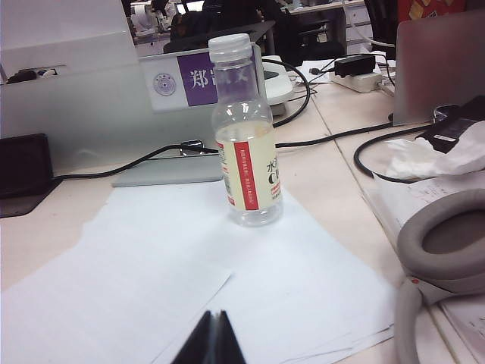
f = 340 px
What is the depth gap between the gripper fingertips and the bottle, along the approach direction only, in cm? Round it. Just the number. 26
